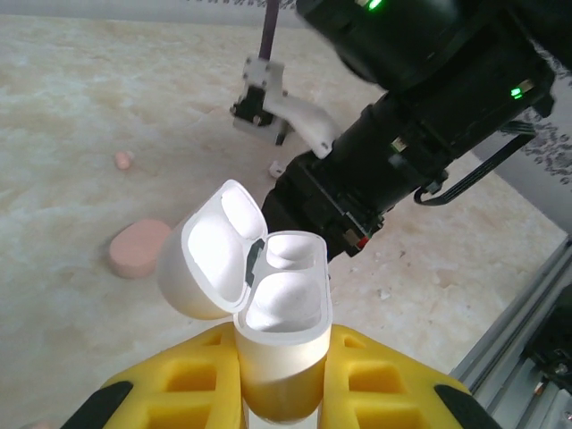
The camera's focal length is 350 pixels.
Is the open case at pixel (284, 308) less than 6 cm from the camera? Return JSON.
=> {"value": false}
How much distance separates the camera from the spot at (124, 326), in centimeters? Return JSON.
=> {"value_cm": 28.5}
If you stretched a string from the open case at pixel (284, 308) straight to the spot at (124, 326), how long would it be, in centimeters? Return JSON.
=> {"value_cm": 25.0}
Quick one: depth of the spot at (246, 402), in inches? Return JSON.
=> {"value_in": 3.0}
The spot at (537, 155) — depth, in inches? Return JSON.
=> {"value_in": 27.2}
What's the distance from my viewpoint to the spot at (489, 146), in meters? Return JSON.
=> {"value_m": 0.749}
